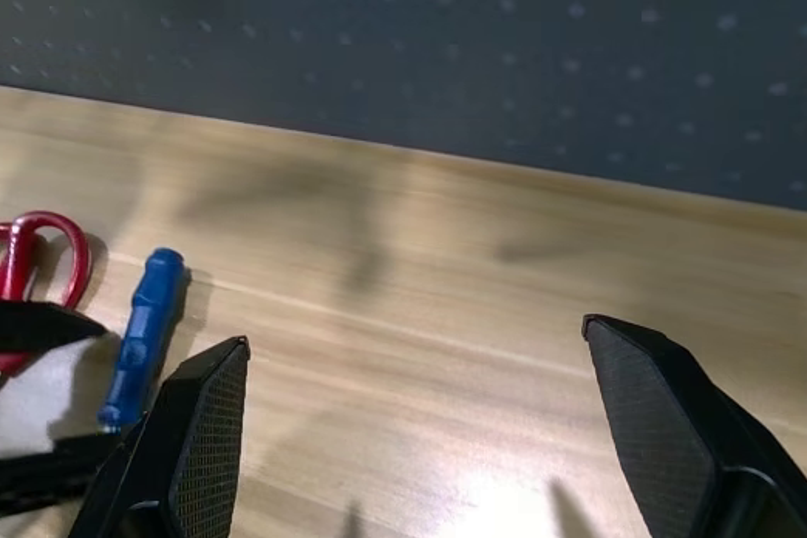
What's the z-distance of the small blue-handled screwdriver near (156, 292) from the camera? I need it in centimeters. Round it. Answer: That's 25 centimeters.
Estimate the physical length of the small blue-handled screwdriver near (156, 292) from the picture. I need it in centimeters. Round it. Answer: Roughly 8 centimeters at its longest.
